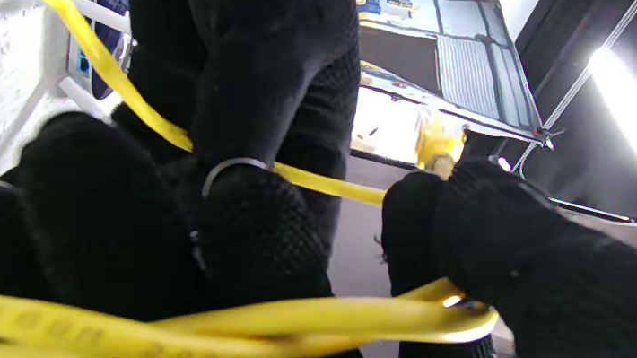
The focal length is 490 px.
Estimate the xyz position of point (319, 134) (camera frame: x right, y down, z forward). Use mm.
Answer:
(1, -16, 184)

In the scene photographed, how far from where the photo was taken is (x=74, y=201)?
79mm

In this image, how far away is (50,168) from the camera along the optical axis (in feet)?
0.262

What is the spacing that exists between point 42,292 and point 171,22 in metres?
0.107

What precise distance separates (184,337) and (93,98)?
471 mm

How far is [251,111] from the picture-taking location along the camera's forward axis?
0.140 m

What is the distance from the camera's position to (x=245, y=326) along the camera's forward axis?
2.93 inches

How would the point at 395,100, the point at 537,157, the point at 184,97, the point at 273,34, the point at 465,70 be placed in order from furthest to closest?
1. the point at 537,157
2. the point at 465,70
3. the point at 395,100
4. the point at 184,97
5. the point at 273,34

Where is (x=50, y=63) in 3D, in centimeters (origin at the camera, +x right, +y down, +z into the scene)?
(-23.7, -10.2, 46.0)

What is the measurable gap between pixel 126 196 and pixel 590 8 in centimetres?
528.1

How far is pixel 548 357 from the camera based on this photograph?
0.060m

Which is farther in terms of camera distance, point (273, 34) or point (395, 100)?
point (395, 100)

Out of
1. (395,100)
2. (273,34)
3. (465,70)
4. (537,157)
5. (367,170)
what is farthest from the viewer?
(537,157)

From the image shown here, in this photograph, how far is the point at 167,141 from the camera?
0.186 meters

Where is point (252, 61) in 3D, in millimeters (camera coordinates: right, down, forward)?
(-18, -33, 140)

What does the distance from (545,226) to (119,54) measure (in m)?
0.553

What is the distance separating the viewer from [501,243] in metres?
0.073

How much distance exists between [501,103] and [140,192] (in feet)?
6.507

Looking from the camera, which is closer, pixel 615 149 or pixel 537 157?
pixel 615 149

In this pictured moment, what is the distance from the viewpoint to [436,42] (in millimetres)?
2151

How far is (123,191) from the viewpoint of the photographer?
0.080m

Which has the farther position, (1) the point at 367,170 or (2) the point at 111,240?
(1) the point at 367,170
